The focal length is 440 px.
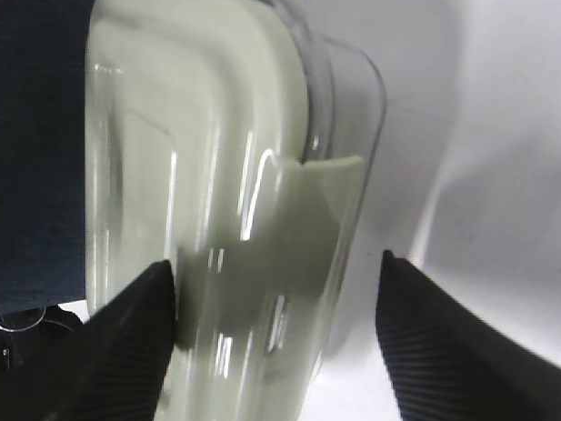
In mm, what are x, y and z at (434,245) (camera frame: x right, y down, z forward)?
(46, 10, 135)

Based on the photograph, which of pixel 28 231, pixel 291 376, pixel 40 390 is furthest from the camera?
pixel 28 231

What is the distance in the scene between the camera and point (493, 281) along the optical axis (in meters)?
0.123

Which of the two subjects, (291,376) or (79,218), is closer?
(291,376)

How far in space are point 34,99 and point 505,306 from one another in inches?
7.34

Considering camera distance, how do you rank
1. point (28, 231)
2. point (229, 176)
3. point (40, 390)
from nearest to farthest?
point (40, 390) → point (229, 176) → point (28, 231)

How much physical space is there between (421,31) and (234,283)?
3.40 inches

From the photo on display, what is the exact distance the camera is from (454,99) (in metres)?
0.121

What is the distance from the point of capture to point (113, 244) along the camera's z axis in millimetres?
161

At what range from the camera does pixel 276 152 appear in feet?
0.317

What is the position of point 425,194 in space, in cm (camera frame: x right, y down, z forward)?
(4.3, -0.5, 13.4)

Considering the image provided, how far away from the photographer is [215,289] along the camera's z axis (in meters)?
0.111

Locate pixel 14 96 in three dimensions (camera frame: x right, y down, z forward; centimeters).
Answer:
(-10.7, -4.6, 17.9)

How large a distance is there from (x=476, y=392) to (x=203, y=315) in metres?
0.068

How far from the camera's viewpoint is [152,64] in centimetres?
11.8

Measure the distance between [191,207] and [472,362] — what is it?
0.071 m

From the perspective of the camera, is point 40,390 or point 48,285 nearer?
point 40,390

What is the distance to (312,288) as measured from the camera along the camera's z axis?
119 millimetres

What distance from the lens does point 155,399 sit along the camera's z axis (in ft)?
0.341

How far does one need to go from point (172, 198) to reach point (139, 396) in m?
0.050

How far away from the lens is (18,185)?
0.636 ft

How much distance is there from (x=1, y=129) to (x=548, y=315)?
0.201 meters
